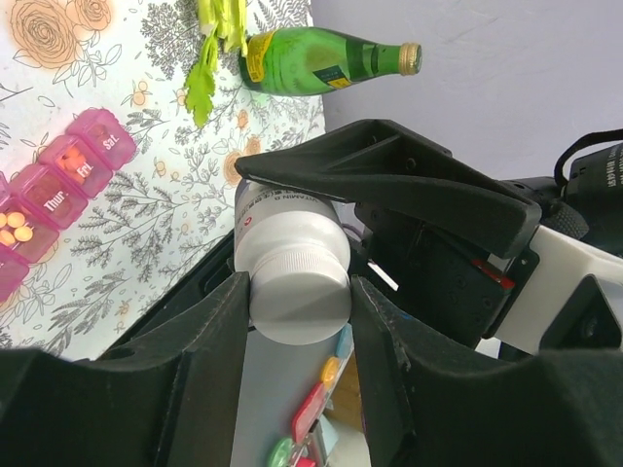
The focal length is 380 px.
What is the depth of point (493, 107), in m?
0.525
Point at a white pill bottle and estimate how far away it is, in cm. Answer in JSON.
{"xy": [293, 248], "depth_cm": 14.3}
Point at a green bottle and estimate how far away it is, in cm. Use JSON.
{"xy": [290, 60], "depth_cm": 37.9}
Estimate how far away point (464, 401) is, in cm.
4.9
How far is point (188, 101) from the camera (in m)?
0.358
